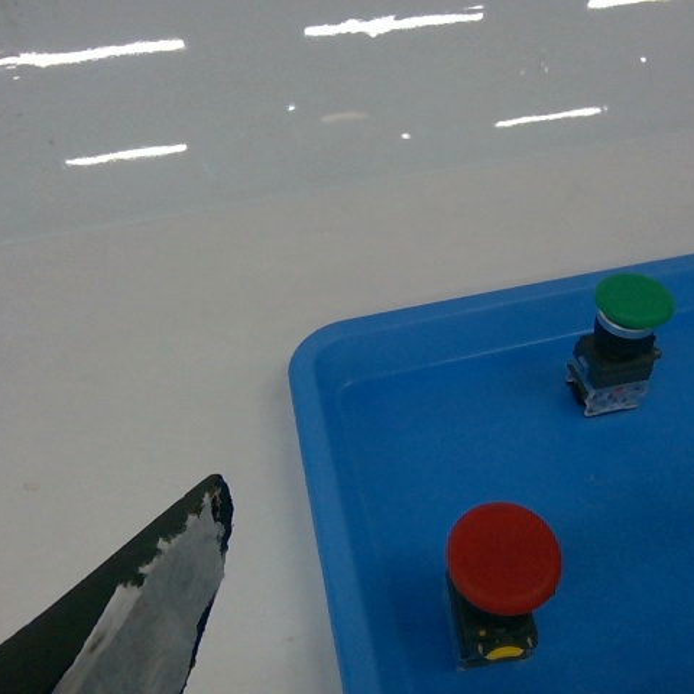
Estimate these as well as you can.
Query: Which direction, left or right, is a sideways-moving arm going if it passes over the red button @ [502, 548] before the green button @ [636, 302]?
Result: Right.
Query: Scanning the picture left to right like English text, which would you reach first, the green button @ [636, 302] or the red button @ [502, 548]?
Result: The red button.
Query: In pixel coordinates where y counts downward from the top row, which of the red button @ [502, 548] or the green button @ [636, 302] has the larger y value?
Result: The red button.
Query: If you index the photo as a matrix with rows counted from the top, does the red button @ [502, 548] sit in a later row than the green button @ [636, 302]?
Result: Yes.
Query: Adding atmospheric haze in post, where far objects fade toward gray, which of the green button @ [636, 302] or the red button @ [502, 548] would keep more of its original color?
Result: The red button.
